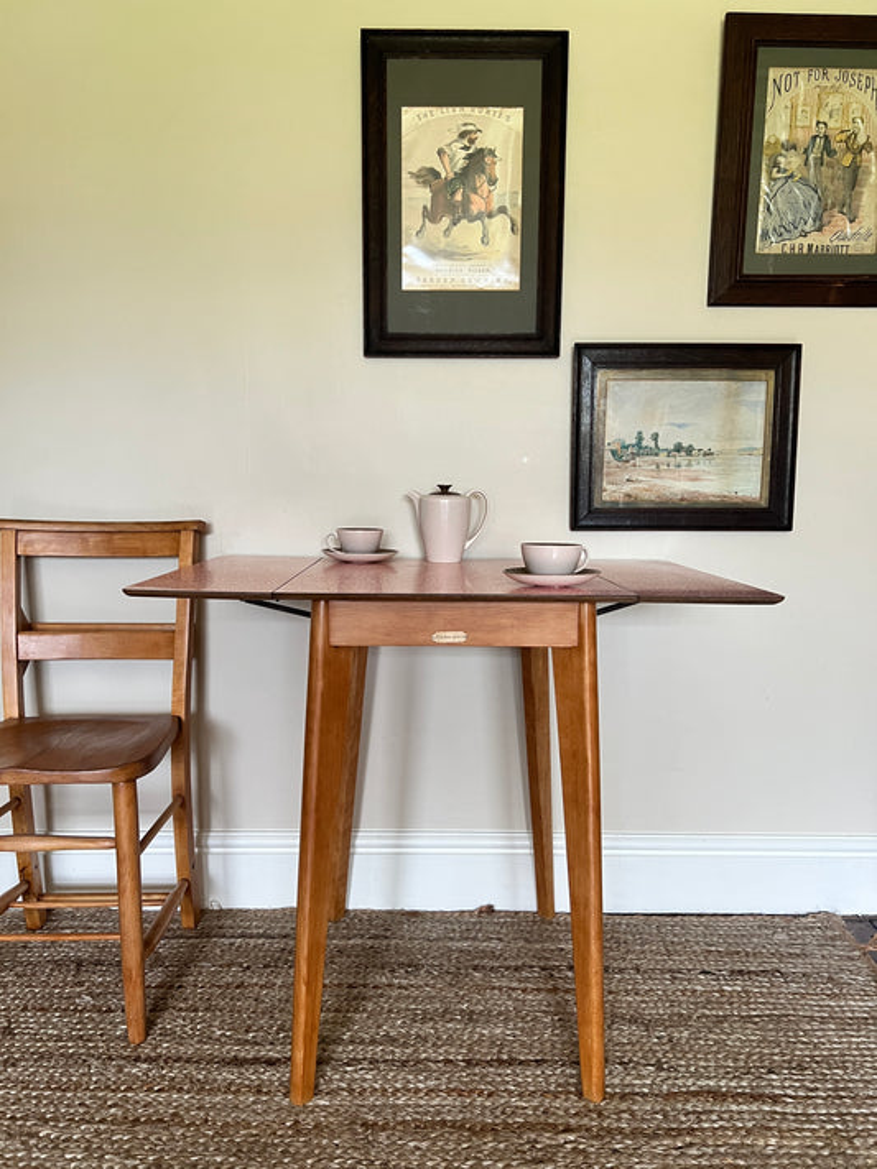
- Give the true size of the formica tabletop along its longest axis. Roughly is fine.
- 0.9 m
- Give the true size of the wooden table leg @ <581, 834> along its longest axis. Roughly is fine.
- 0.7 m
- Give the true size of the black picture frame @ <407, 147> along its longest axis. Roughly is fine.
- 0.6 m
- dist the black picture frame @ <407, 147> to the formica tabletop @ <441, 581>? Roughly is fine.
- 0.8 m
